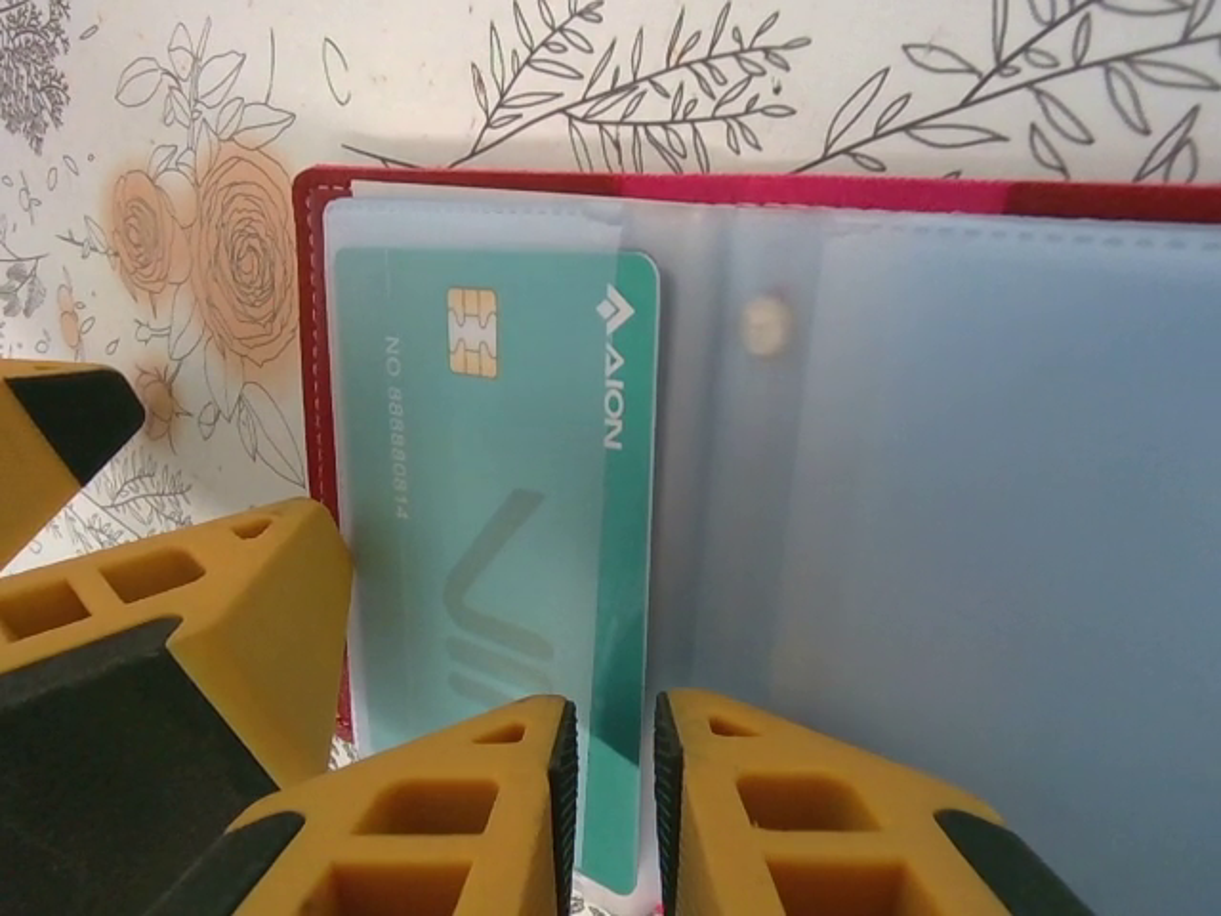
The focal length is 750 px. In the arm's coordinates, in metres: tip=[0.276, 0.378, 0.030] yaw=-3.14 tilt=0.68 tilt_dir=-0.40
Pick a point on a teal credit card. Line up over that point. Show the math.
Teal credit card: at (498, 371)
Spot straight below the gripper: (643, 709)
Gap right in the picture ≈ -0.019 m
Gap up in the picture ≈ 0.043 m
Picture right, in the arm's axes = (cos(yaw), sin(yaw)) = (cos(-3.14), sin(-3.14)) = (-1.000, -0.002)
Picture up, in the arm's axes = (-sin(yaw), cos(yaw)) = (0.002, -1.000)
Move = gap right * picture right + gap up * picture up = -0.019 * (-1.000, -0.002) + 0.043 * (0.002, -1.000) = (0.019, -0.043) m
New position = tip + move = (0.276, 0.378) + (0.019, -0.043) = (0.295, 0.335) m
Length of the move = sqrt(0.019^2 + (-0.043)^2) = 0.047 m
Lined up already (within 0.02 m)? 0.047 >= 0.02, so no
